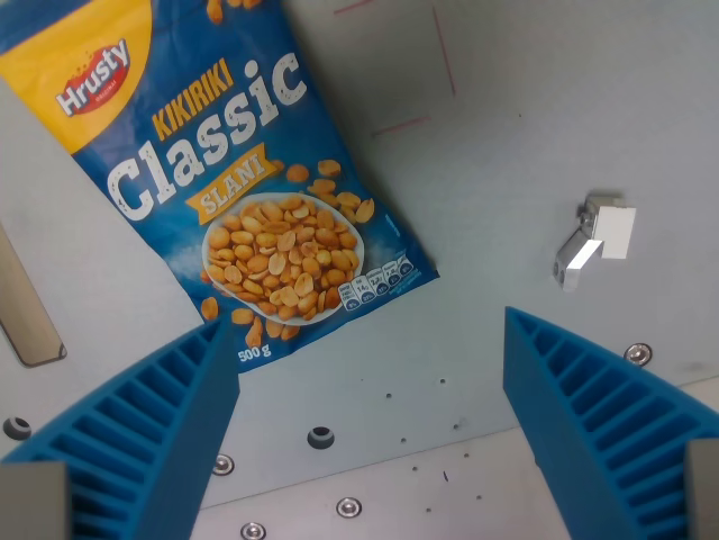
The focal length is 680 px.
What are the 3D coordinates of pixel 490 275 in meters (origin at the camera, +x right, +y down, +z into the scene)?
(0.076, -0.001, 0.408)

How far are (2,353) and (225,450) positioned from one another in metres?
0.153

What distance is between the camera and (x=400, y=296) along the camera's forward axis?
0.413 metres

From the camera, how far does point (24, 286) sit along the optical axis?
1.357ft

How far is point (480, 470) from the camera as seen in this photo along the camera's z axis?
0.454 meters

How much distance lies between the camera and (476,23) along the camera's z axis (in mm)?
354

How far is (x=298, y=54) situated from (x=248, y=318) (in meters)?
0.154

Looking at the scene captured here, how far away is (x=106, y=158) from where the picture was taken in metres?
0.349

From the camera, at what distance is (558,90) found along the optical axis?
1.205 feet

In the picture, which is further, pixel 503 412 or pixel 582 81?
pixel 503 412

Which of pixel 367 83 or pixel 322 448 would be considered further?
pixel 322 448

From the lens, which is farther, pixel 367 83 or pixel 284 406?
pixel 284 406

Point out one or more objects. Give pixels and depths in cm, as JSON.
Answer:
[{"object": "beige strip", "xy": [28, 304], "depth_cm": 41.8}, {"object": "small white bracket", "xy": [595, 236], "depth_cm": 37.9}]

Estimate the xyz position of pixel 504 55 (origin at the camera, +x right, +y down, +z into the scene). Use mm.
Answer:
(75, -117, 360)

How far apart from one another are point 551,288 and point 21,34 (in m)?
0.313

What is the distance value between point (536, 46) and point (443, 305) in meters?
0.155

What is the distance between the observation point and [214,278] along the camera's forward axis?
384mm

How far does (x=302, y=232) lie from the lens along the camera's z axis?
0.366 meters
